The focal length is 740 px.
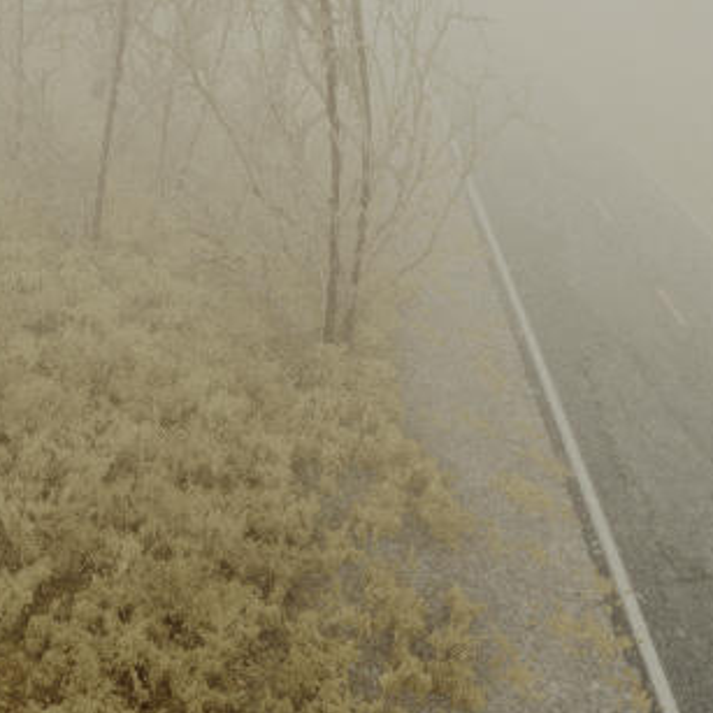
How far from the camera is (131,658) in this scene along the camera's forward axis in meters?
5.93

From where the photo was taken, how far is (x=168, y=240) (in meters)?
12.2

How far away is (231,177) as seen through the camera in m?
15.0

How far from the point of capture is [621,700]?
7.04 metres

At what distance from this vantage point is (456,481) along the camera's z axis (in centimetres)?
939

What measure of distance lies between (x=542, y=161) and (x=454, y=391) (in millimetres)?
12923

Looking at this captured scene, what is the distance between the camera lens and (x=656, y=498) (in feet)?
32.9

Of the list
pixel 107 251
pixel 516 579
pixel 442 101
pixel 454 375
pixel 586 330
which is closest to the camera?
pixel 516 579

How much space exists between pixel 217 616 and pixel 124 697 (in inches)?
40.1

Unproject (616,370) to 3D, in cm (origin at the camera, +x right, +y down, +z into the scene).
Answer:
(434, 30, 1274)

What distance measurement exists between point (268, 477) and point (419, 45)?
88.5 ft

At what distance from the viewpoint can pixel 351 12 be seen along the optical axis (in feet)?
27.9

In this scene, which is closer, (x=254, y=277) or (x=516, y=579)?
(x=516, y=579)

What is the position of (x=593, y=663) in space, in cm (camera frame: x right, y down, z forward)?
(246, 321, 755)

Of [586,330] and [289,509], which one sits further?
[586,330]

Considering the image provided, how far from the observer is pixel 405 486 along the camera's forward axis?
8.91m

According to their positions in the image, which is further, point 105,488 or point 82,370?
point 82,370

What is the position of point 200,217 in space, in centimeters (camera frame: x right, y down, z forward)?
(-266, -230, 1282)

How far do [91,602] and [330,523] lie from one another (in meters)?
2.81

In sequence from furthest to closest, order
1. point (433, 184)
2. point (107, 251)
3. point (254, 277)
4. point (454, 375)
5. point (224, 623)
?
point (433, 184) > point (454, 375) > point (107, 251) > point (254, 277) > point (224, 623)

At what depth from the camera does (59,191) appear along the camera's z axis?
11.8 metres
